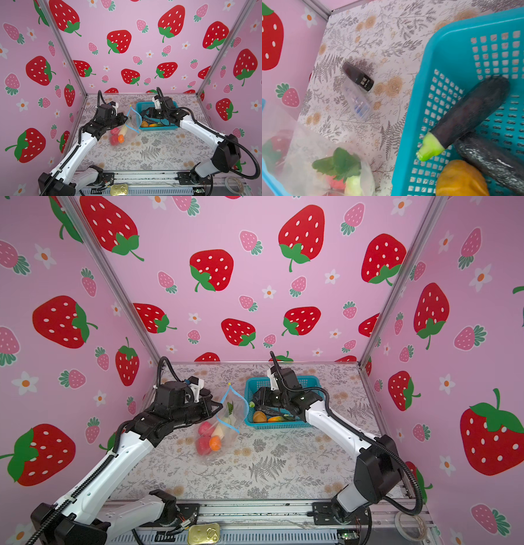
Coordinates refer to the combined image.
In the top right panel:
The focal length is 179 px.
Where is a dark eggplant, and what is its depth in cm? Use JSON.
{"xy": [469, 112], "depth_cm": 22.9}
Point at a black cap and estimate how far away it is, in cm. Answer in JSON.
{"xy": [358, 76], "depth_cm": 40.8}
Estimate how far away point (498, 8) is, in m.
0.297
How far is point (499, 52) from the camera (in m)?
0.220
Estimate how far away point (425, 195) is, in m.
0.246
